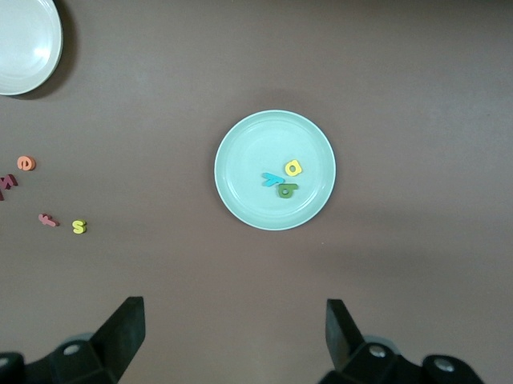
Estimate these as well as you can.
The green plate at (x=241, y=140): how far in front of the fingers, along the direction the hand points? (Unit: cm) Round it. 37 cm
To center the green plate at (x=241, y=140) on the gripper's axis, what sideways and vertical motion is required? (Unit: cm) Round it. left: 1 cm, up: 11 cm
